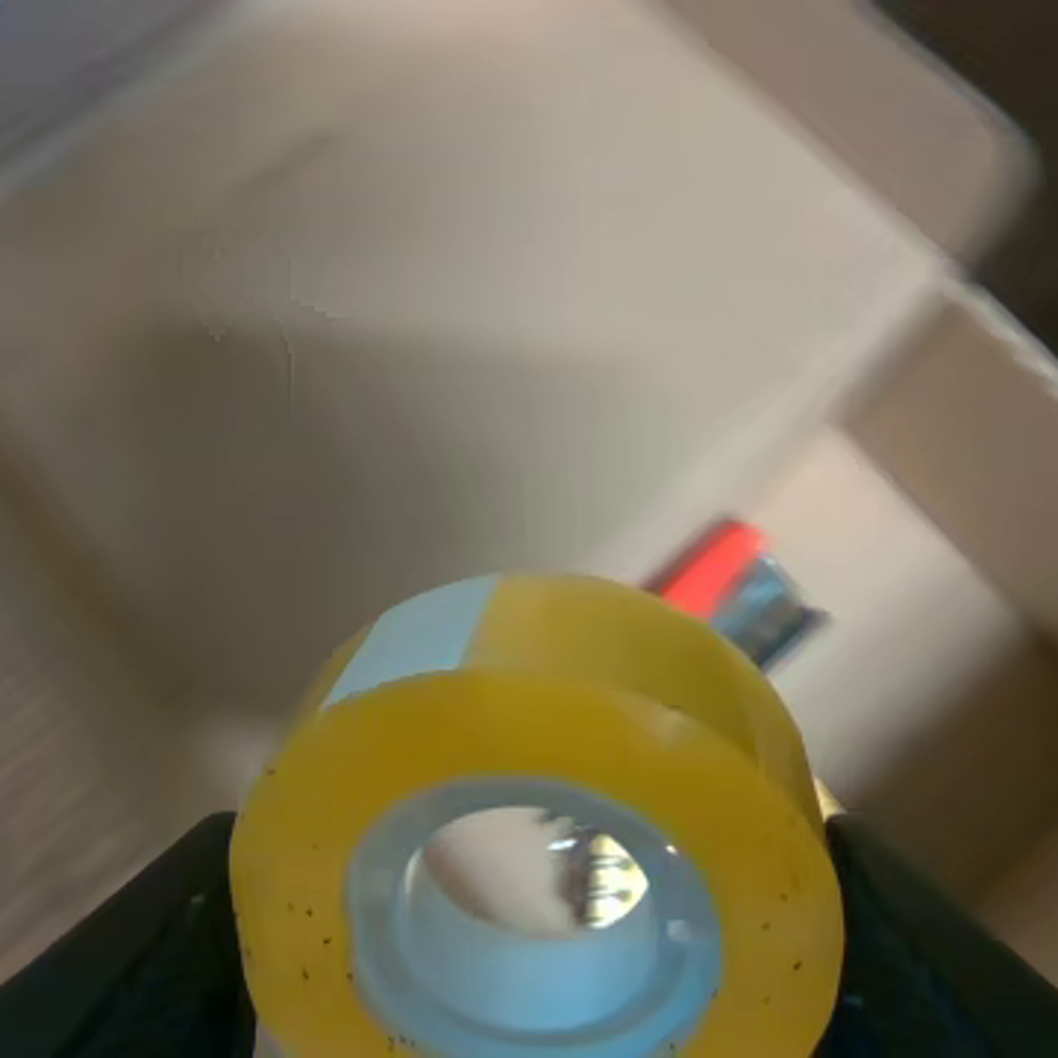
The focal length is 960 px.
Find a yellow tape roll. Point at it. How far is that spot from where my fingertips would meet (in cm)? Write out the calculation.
Where the fingertips would meet: at (518, 868), depth: about 9.5 cm
Yellow tape roll: at (536, 689), depth: about 7.5 cm
Forward = object depth - fingertip depth = 7.5 - 9.5 = -2.0 cm
Right of the fingertips: about 0.2 cm
Down from the fingertips: about -2.1 cm
Straight-line distance = sqrt(forward^2 + right^2 + down^2) = sqrt((-2.0)^2 + 0.2^2 + (-2.1)^2) = 2.9 cm
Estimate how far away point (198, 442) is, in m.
0.22
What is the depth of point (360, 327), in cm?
22.1
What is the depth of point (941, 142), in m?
0.20
